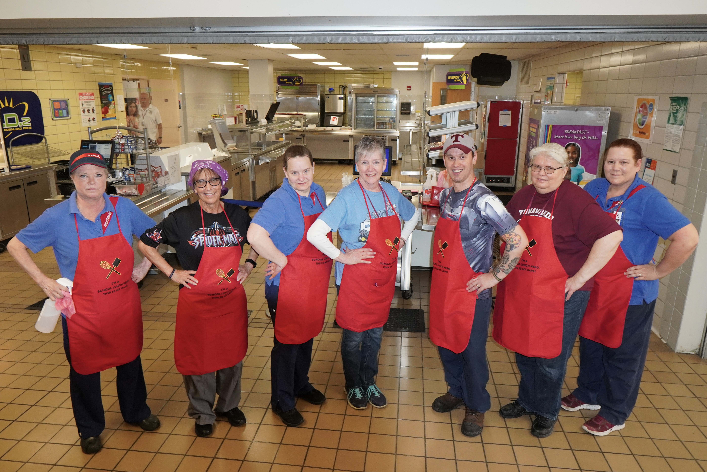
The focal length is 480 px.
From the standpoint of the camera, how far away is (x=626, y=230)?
2.49m

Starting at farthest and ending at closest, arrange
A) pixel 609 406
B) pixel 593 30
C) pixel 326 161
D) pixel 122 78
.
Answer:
pixel 326 161
pixel 122 78
pixel 609 406
pixel 593 30

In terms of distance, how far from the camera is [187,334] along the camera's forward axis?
2.48 metres

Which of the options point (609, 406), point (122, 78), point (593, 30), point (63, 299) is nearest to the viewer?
point (593, 30)

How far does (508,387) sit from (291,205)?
185cm

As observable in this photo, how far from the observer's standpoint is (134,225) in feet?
8.23

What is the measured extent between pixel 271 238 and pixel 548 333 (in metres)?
1.51

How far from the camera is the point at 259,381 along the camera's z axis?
10.3ft

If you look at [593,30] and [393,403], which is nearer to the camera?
[593,30]

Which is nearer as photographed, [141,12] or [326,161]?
[141,12]

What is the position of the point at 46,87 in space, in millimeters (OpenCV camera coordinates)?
(-4996, -2403, 7832)

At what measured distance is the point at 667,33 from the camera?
5.67 feet

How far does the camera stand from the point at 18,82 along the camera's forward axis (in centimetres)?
724

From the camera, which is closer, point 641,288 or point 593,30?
point 593,30

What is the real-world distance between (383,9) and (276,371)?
1.92 meters

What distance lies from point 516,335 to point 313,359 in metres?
1.50

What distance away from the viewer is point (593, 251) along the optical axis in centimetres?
226

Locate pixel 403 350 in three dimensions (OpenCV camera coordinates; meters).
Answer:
(0.37, 0.85, 3.57)

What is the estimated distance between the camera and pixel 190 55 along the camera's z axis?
34.1 ft

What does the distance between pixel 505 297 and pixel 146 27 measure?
2.10 metres

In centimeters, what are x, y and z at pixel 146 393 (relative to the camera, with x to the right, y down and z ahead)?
(-121, 92, 282)

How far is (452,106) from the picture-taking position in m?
4.06

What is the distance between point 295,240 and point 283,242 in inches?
2.3
